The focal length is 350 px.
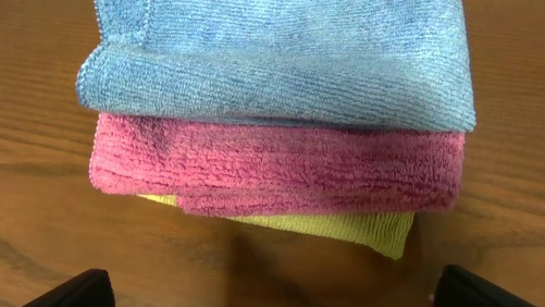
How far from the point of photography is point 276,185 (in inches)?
5.67

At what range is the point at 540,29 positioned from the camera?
0.24 metres

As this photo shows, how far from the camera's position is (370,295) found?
0.17 meters

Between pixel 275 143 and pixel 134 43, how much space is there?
74 mm

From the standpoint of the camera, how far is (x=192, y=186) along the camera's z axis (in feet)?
0.48

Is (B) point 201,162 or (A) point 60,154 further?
(A) point 60,154

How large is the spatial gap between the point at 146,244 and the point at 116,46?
0.10m

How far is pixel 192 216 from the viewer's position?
191 millimetres

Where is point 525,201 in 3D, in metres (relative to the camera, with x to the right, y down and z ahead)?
(0.132, 0.025, 0.184)

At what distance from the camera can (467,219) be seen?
0.596ft

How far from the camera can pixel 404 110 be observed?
13.1cm

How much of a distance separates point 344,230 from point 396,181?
0.04m

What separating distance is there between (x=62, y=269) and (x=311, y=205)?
136 mm

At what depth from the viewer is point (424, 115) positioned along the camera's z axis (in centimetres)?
13.3

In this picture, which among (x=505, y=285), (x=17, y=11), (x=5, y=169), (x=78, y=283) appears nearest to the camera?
(x=78, y=283)

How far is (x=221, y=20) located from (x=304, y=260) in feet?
0.39

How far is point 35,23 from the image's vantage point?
26.7 centimetres

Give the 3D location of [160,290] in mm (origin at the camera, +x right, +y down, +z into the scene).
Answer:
(-56, 68, 174)

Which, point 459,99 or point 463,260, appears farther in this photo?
point 463,260

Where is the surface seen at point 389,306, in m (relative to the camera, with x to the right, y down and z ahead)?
(0.055, 0.072, 0.165)

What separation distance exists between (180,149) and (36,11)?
223 mm

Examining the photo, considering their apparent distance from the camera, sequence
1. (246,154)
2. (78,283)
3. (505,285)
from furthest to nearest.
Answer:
(505,285) > (246,154) > (78,283)
